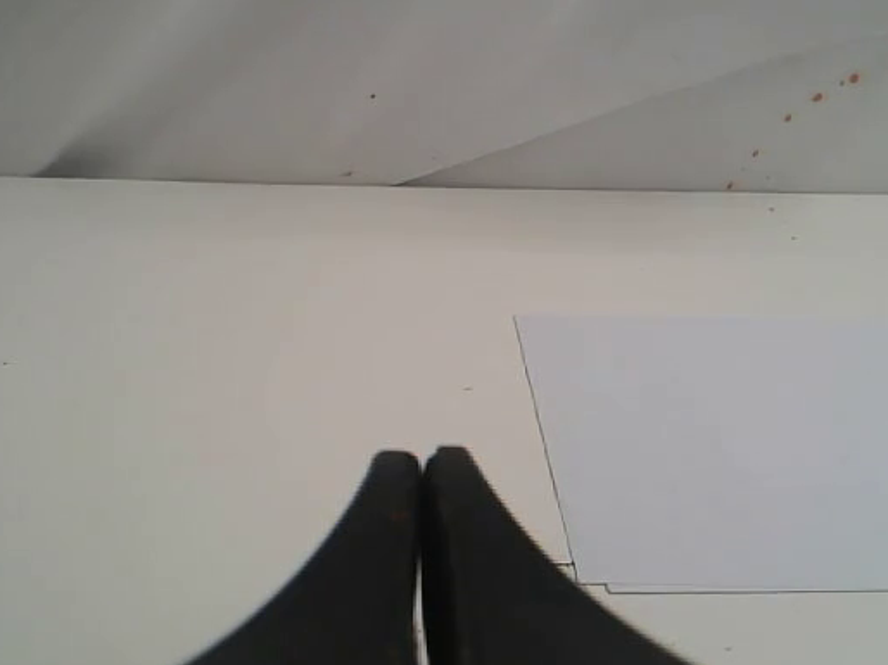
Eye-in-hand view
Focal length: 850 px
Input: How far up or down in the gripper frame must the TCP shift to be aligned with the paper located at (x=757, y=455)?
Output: down by 14.6 centimeters
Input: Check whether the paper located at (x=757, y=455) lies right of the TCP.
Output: yes
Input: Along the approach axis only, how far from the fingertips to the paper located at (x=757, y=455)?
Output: about 28.2 centimeters
